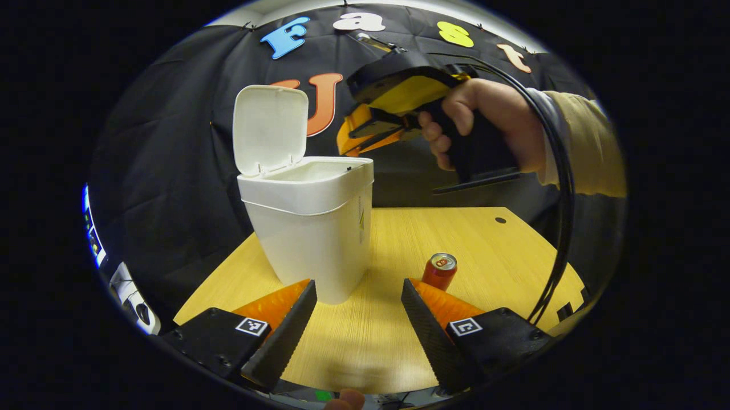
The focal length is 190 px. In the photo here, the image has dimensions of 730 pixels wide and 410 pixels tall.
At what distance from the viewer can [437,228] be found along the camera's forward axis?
577 millimetres

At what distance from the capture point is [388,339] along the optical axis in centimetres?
23.7

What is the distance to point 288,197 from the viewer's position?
0.681ft

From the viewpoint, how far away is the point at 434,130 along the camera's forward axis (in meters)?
0.14

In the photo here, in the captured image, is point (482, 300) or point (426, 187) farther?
point (426, 187)

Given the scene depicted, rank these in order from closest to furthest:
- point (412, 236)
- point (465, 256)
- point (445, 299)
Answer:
point (445, 299) < point (465, 256) < point (412, 236)

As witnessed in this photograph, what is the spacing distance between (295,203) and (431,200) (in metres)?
0.59

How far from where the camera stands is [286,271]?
0.31m

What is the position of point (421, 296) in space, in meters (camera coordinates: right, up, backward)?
(0.041, -0.070, -0.110)

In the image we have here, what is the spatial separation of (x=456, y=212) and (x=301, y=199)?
25.55 inches

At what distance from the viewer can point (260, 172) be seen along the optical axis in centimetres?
28.2

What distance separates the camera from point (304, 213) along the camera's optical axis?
0.21 metres

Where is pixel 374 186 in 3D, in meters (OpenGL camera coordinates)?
(0.040, 0.094, -0.645)

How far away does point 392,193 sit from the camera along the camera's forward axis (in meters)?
0.67

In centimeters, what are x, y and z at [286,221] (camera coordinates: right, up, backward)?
(-10.6, -1.9, -23.2)

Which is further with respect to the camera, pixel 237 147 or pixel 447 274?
pixel 447 274

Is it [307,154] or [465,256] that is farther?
[307,154]

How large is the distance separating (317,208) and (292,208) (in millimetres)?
34

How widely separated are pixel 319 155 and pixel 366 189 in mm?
357

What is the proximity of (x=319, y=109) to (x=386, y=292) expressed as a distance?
2.101ft

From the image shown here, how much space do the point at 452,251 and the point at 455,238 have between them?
7.6 centimetres

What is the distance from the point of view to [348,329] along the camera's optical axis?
259 millimetres

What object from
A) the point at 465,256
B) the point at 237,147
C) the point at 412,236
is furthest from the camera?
the point at 412,236
